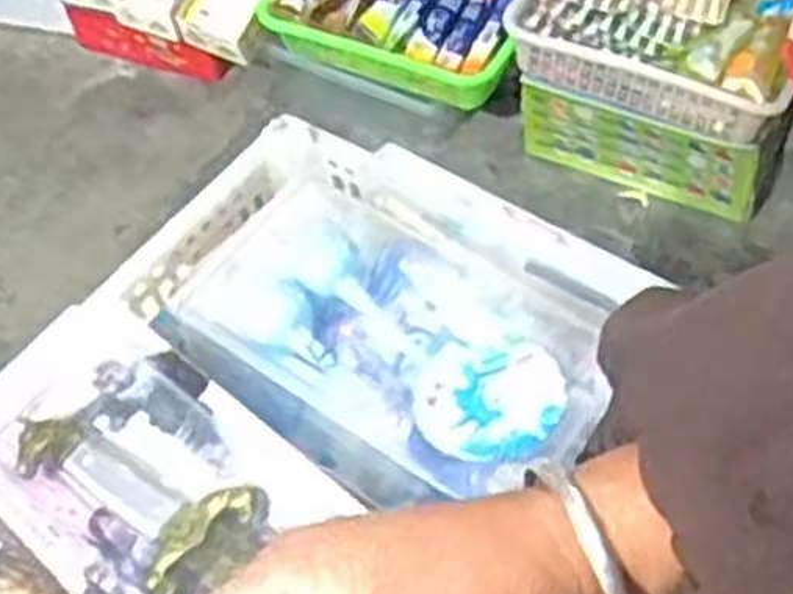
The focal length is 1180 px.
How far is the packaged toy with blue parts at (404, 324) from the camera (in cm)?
49.5
